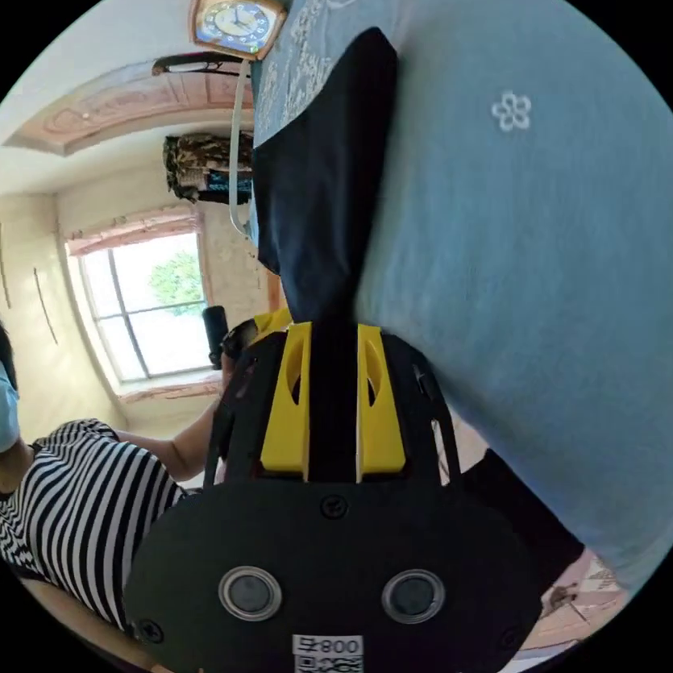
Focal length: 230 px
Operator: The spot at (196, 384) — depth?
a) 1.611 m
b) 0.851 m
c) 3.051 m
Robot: c
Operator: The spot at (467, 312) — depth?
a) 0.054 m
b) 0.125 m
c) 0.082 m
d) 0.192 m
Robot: c
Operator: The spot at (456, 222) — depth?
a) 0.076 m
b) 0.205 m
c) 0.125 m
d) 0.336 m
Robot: a
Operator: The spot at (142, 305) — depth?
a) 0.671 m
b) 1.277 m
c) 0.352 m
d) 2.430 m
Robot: d
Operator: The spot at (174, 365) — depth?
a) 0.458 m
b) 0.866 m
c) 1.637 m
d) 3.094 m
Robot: d
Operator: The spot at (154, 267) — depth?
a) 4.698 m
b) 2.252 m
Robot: b
